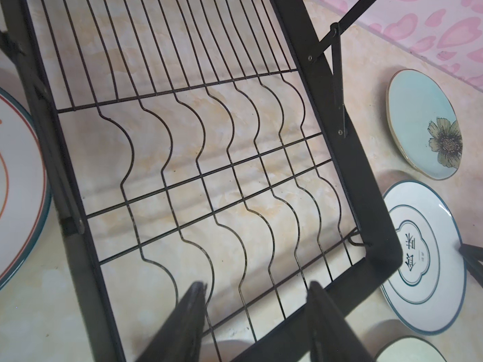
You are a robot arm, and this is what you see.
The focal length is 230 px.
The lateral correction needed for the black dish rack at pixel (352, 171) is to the right.
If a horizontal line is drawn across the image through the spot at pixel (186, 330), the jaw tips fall above it.
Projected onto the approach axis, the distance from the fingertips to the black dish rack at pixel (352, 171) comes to 189 millimetres.
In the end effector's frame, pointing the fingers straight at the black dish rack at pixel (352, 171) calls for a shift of 121 millimetres to the right and 51 millimetres down.
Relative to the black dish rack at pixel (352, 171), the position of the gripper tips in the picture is lower.
